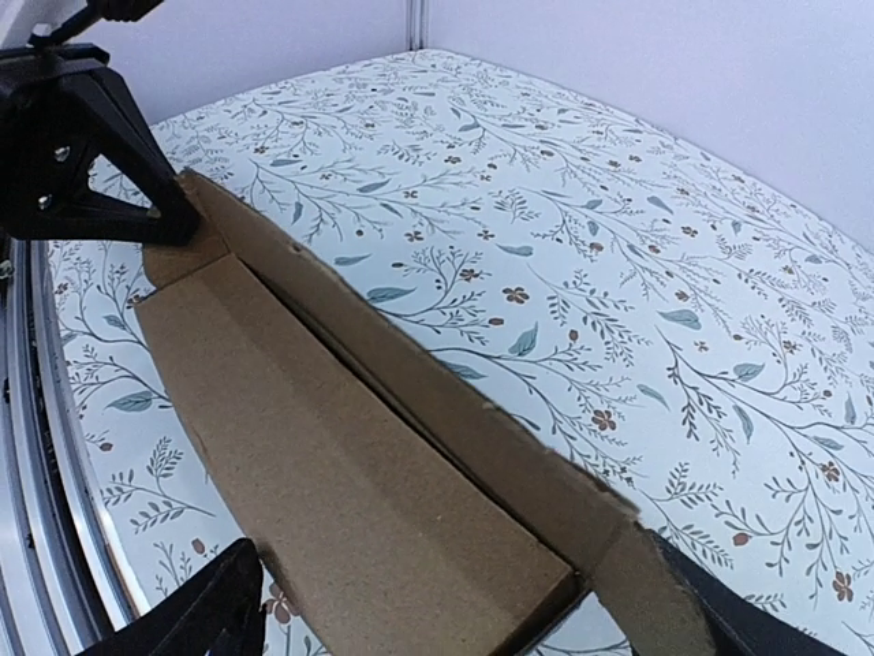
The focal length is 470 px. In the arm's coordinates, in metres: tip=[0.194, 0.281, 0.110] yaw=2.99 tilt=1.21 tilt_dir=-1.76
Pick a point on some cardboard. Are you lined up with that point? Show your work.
Cardboard: pixel (417, 522)
Spot straight below the gripper: (444, 565)
Gap right in the picture ≈ -0.006 m
Gap up in the picture ≈ 0.009 m
Picture right, in the arm's axes = (cos(yaw), sin(yaw)) = (cos(2.99), sin(2.99)) = (-0.989, 0.151)
Picture up, in the arm's axes = (-sin(yaw), cos(yaw)) = (-0.151, -0.989)
Move = gap right * picture right + gap up * picture up = -0.006 * (-0.989, 0.151) + 0.009 * (-0.151, -0.989) = (0.005, -0.010) m
Target = tip + move = (0.194, 0.281) + (0.005, -0.010) = (0.199, 0.271) m
Length of the move = sqrt(0.005^2 + (-0.010)^2) = 0.011 m
Lined up (within 0.02 m)? 0.011 < 0.02, so yes
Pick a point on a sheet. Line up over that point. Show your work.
Sheet: pixel (663, 315)
Spot straight below the gripper: (444, 565)
Gap right in the picture ≈ 0.165 m
Gap up in the picture ≈ 0.185 m
Picture right, in the arm's axes = (cos(yaw), sin(yaw)) = (cos(2.99), sin(2.99)) = (-0.989, 0.151)
Picture up, in the arm's axes = (-sin(yaw), cos(yaw)) = (-0.151, -0.989)
Move = gap right * picture right + gap up * picture up = 0.165 * (-0.989, 0.151) + 0.185 * (-0.151, -0.989) = (-0.191, -0.158) m
Target = tip + move = (0.194, 0.281) + (-0.191, -0.158) = (0.003, 0.123) m
Length of the move = sqrt((-0.191)^2 + (-0.158)^2) = 0.248 m
Lined up before the move (within 0.02 m)? 0.248 >= 0.02, so no
